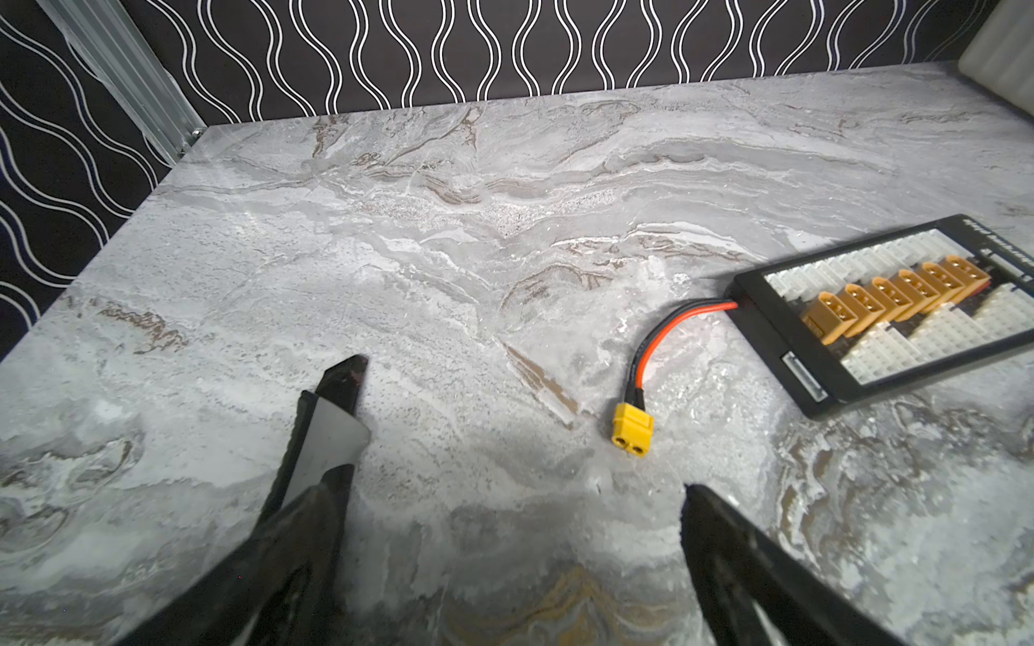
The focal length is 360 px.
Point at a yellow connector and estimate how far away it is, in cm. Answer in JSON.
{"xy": [633, 422], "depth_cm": 14.7}
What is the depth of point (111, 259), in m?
0.24
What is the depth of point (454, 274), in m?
0.21
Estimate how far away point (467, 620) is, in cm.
11.9
